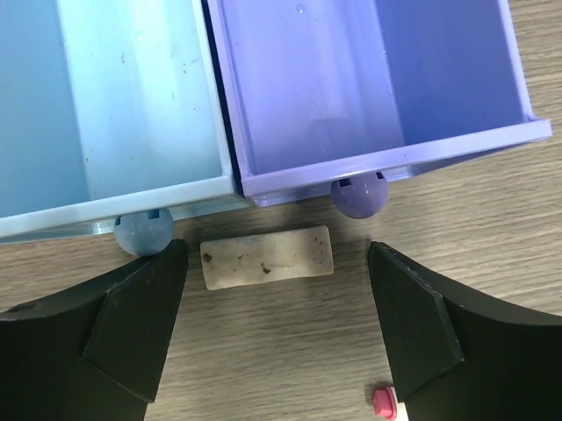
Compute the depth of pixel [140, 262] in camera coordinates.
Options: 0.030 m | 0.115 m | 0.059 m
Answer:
0.115 m
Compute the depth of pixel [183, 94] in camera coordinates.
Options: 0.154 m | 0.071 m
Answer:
0.154 m
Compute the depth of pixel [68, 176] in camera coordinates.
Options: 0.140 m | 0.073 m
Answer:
0.140 m
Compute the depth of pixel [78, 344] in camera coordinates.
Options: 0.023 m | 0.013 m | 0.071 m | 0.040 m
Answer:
0.071 m
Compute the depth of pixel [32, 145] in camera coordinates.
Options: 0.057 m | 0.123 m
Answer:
0.123 m
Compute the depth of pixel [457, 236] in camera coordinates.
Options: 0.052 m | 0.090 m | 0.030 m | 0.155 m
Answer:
0.155 m
